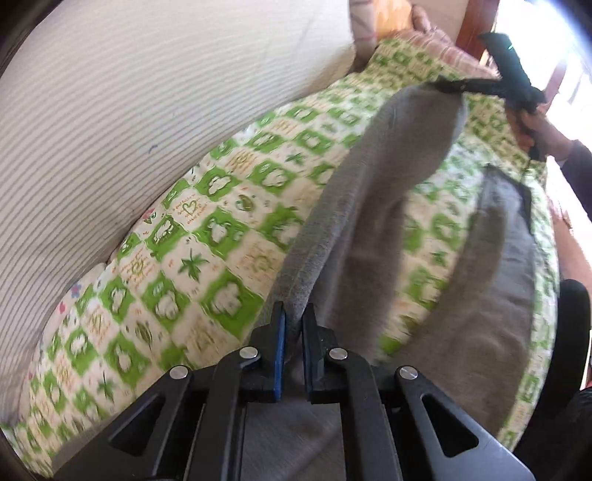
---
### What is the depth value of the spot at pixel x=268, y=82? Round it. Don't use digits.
Eleven inches

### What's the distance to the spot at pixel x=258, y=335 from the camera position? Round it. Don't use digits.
Four inches

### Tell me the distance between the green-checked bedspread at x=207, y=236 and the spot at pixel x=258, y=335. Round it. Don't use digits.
Five inches

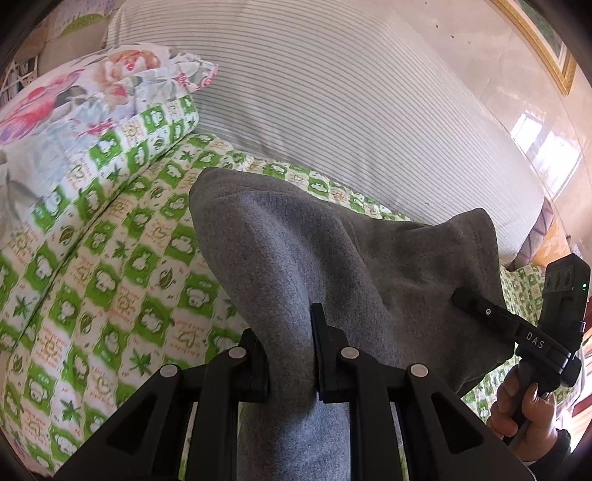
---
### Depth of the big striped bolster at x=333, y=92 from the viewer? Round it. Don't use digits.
Thirteen inches

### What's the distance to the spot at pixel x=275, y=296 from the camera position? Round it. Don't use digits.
Four inches

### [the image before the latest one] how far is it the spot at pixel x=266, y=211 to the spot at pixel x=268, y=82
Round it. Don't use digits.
Ten inches

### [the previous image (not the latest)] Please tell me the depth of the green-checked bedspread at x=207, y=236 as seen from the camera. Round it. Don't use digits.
Seven inches

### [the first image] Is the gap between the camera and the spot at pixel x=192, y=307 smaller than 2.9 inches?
No

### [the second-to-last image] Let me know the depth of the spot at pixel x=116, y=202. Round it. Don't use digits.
Eight inches

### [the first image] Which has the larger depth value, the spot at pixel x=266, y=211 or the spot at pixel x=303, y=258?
The spot at pixel x=266, y=211

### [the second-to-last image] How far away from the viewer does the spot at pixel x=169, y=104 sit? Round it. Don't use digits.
Eight inches

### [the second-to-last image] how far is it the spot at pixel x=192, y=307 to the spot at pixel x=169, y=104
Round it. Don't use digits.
Nine inches

